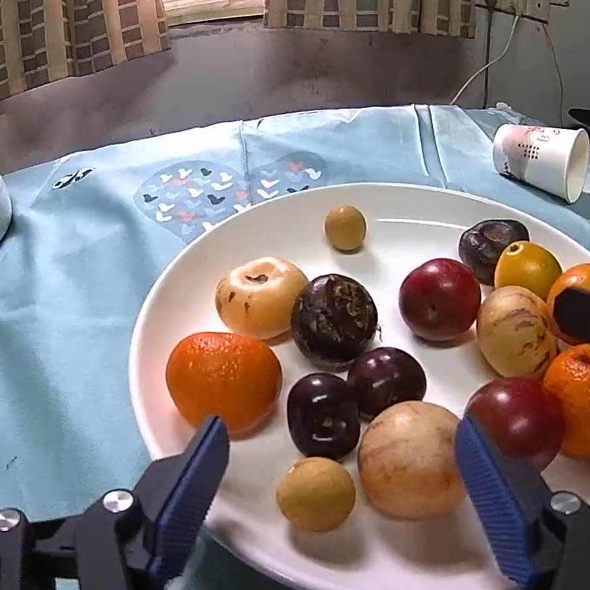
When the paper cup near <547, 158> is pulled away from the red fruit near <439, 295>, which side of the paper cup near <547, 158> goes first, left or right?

Right

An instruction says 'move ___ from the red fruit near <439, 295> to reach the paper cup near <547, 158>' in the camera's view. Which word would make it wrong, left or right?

Left

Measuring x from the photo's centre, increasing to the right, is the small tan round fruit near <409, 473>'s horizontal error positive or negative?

Positive

